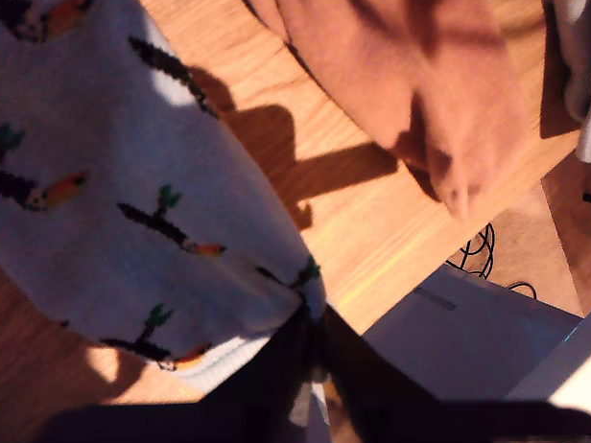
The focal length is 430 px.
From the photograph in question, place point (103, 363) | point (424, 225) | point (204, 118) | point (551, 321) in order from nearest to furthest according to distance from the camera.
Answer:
point (204, 118) → point (103, 363) → point (424, 225) → point (551, 321)

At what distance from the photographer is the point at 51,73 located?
0.101 m

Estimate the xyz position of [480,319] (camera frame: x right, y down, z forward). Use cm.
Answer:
(19.9, 10.6, 46.8)

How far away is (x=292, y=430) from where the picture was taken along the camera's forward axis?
3.65 inches

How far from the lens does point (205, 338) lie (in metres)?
0.135

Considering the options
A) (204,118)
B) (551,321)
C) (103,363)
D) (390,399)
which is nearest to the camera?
(390,399)

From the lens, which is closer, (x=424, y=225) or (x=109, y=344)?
(x=109, y=344)

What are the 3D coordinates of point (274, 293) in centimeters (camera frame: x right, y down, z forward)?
(-0.6, 2.1, 12.8)

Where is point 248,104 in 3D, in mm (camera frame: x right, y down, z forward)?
(-15, -37, 136)

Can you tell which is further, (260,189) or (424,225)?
(424,225)

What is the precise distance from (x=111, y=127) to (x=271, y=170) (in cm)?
5.2

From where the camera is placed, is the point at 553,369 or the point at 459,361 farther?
the point at 459,361

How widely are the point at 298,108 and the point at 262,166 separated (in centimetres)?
2.2

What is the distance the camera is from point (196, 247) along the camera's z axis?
126mm

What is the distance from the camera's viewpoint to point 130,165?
0.116 m

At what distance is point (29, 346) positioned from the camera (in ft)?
0.428

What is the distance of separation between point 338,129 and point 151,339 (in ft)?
0.300

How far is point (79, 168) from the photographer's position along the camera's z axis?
0.114 m

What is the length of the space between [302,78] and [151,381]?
11.4cm

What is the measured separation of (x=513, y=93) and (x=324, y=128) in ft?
0.277

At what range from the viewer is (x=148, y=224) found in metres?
0.125

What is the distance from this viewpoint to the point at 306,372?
0.110 metres

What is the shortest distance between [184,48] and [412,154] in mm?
85
